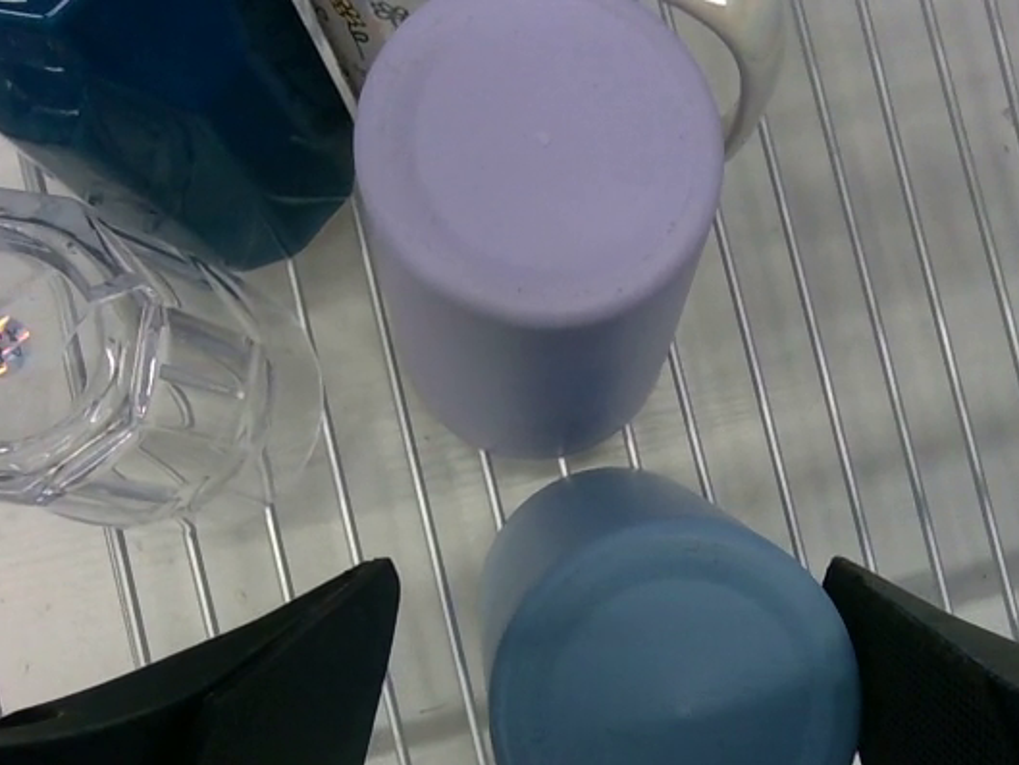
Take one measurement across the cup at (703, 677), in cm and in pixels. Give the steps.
Real size ≈ 5.7 cm
Edges: (489, 695), (856, 665)
Apparent size = sqrt((856 - 489)^2 + (695 - 665)^2) = 368 px
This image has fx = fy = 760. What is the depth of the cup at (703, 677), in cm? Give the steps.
Depth = focal length * real size / apparent size = 760 * 5.7 / 368 = 11.8 cm
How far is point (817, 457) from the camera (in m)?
0.301
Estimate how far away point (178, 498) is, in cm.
19.2
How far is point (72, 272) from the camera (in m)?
0.150
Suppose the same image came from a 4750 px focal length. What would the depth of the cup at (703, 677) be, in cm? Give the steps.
Depth = focal length * real size / apparent size = 4750 * 5.7 / 368 = 73.6 cm
